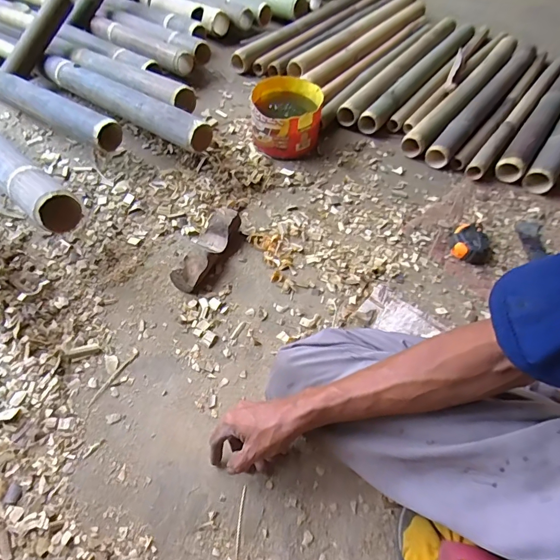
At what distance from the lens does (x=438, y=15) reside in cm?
146.2

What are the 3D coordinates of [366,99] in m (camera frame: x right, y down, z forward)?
(0.191, -0.402, 0.903)

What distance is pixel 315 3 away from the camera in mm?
1220

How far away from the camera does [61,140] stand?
81.5cm

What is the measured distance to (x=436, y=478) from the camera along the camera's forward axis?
1.380 feet

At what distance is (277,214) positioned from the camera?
29.60 inches

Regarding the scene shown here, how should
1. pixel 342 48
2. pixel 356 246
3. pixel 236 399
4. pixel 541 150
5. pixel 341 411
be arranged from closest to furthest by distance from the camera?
pixel 341 411
pixel 236 399
pixel 356 246
pixel 541 150
pixel 342 48

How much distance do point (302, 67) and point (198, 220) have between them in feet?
1.81

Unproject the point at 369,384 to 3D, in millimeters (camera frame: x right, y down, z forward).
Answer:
(89, 105, 413)

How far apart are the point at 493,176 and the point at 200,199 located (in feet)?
1.92

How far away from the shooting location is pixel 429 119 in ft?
2.68

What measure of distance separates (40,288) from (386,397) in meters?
0.53

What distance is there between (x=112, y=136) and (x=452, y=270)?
2.100 feet

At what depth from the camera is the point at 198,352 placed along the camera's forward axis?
1.909 ft

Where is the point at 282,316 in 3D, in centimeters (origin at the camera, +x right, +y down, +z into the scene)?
(0.3, 5.6, 62.8)

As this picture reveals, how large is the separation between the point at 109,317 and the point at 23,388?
0.14 metres

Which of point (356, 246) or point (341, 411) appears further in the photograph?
point (356, 246)

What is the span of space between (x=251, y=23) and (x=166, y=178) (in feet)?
2.14

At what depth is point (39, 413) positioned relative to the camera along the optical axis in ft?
1.66

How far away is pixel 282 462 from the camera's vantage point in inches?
20.18

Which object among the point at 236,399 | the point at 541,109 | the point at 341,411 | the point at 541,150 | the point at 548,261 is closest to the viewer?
the point at 548,261

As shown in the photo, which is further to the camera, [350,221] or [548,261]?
[350,221]

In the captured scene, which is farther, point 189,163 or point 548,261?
point 189,163
